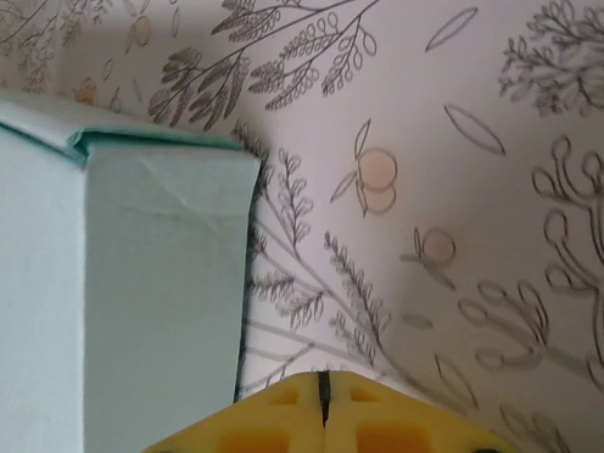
The distance between the lens and pixel (535, 201) is 78 millimetres.
Pixel (322, 217) and pixel (452, 11) sit about 50 millimetres from each other.
From the viewpoint of this photo, pixel (177, 447) is 65 millimetres away.
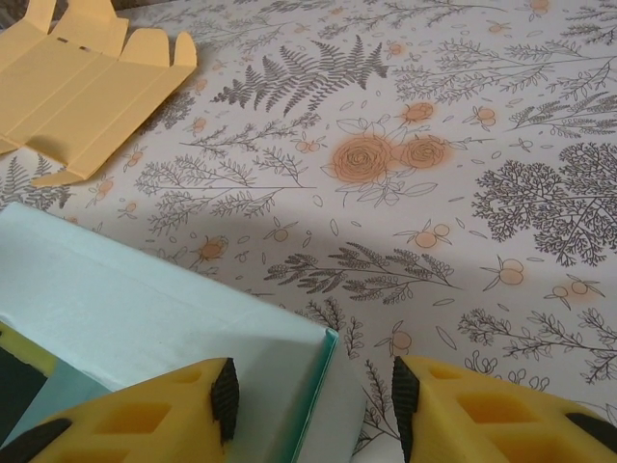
The distance between the lens and pixel (246, 171) is 283 millimetres.
Pixel (298, 161) and pixel (272, 277) sit about 92 millimetres from each other.
From the viewpoint of this photo, pixel (593, 325) is 173 millimetres away.
